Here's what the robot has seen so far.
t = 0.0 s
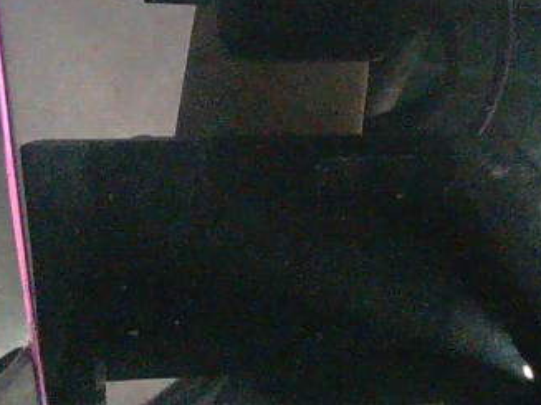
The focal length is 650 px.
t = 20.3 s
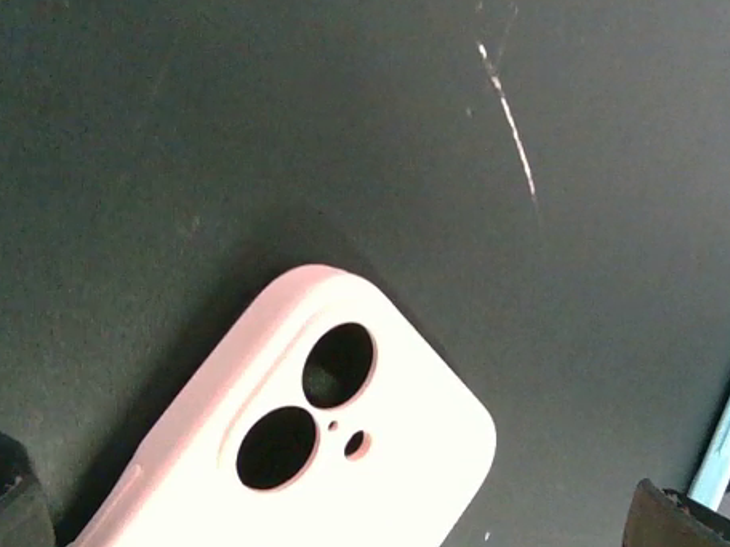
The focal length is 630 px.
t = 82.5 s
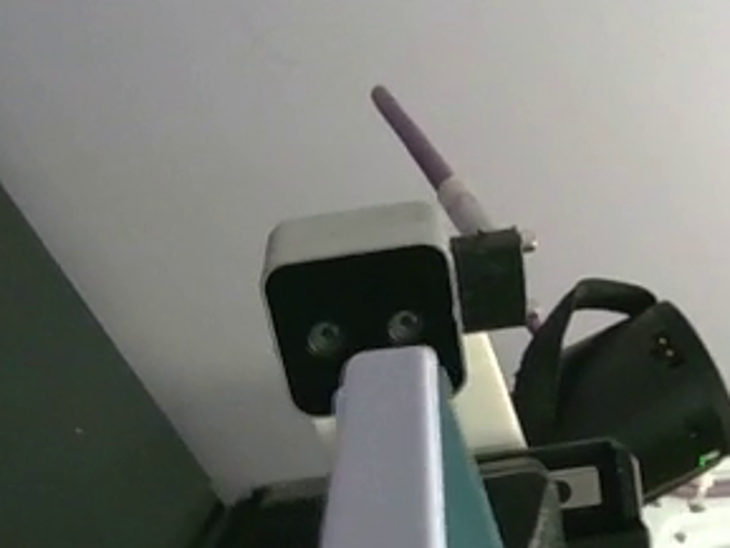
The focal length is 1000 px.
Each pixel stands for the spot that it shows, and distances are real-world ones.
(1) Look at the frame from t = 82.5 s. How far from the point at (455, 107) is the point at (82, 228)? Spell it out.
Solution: Twelve inches.
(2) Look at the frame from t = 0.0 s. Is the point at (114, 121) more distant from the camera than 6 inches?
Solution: No.
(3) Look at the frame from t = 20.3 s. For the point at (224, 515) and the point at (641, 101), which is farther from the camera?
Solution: The point at (641, 101).
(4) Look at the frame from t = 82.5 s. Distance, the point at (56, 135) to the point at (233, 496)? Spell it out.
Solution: Twelve inches.
